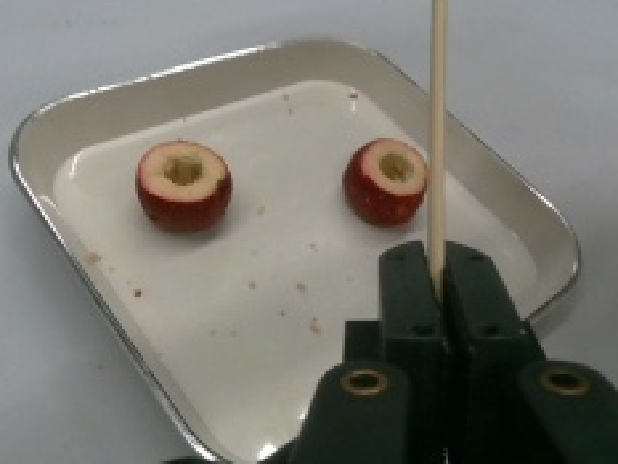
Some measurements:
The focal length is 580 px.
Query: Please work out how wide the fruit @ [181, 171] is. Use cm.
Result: Just about 2.8 centimeters.
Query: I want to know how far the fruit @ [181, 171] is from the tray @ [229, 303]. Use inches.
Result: The distance is about 1.9 inches.
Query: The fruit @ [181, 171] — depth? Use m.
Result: Somewhere near 0.186 meters.
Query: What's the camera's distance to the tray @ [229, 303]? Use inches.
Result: It's about 6.9 inches away.
